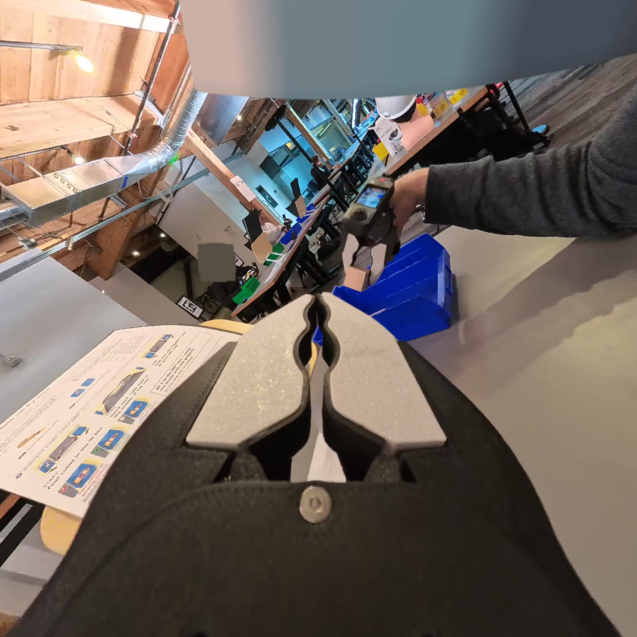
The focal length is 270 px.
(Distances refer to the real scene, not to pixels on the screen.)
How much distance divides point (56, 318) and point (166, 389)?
4.643 m

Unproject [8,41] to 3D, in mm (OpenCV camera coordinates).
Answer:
(-2499, -2229, 2154)

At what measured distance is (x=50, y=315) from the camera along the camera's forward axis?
3.596 metres

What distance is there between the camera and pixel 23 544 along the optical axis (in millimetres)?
2355

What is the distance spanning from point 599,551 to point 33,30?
4220 mm

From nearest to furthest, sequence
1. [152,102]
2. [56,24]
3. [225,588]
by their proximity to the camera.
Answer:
[225,588] → [56,24] → [152,102]

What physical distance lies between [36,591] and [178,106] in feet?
17.359

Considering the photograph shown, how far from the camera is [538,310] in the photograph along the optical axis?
1.272 ft

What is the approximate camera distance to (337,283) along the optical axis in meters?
3.283

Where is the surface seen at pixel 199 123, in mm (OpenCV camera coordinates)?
(-1881, -3087, 4226)

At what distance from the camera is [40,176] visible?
2.633 m

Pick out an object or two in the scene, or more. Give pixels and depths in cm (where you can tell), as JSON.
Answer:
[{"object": "printed instruction sheet", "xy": [86, 396], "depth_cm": 40.1}, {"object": "round wooden board", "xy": [58, 530], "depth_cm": 27.1}, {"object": "cube", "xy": [356, 280], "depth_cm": 50.7}, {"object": "blue bin", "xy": [413, 296]}]

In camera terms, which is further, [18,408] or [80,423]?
[18,408]

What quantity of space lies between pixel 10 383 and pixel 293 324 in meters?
4.703

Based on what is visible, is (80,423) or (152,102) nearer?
(80,423)

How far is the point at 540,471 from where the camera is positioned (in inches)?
10.71

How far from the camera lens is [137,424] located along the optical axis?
35.2cm

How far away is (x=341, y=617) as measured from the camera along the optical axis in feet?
0.123
